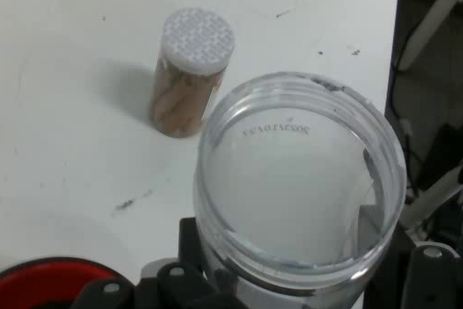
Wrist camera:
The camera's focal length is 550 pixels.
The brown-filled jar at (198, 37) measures two inches across.
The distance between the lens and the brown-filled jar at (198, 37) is nineteen inches.
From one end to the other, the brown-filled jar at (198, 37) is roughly five inches.
